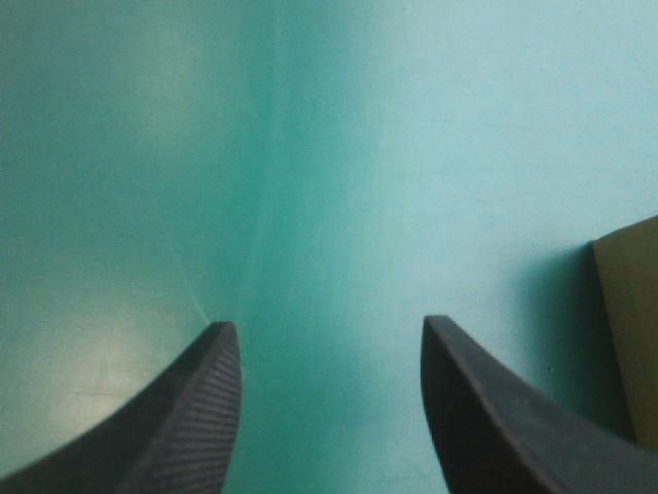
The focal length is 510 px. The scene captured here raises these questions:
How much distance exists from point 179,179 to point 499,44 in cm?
20.2

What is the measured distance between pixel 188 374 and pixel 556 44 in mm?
296

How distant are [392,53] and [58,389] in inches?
10.18

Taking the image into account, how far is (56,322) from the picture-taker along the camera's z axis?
10.57 inches

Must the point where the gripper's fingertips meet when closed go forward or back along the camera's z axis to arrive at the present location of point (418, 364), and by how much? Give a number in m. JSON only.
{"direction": "forward", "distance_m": 0.140}

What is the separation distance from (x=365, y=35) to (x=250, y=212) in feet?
0.419

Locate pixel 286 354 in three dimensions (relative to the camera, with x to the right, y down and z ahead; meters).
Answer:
(-0.020, 0.069, 0.263)

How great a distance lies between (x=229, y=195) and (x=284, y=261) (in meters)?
0.049

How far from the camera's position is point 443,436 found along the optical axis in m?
0.103

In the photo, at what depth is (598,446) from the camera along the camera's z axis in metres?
0.067

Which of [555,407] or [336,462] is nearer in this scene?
[555,407]

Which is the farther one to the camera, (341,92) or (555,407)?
(341,92)

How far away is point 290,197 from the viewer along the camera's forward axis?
11.13 inches

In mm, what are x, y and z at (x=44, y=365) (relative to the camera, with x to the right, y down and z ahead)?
(-144, 74, 263)

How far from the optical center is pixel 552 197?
28.0 centimetres

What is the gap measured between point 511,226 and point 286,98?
5.75 inches

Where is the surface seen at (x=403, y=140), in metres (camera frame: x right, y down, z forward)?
(0.045, -0.046, 0.290)

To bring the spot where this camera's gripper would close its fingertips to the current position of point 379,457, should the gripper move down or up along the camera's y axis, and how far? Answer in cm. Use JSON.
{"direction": "down", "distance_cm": 8.3}

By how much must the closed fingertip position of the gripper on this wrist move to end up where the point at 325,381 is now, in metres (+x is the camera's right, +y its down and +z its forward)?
(-0.001, 0.050, 0.139)

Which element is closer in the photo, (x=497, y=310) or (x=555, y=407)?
(x=555, y=407)

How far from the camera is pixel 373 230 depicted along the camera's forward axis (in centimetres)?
27.8

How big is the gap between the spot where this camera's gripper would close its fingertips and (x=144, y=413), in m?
0.050

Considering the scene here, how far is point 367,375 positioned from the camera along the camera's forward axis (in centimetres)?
25.9

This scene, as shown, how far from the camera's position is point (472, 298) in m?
0.268

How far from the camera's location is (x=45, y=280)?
0.898 ft
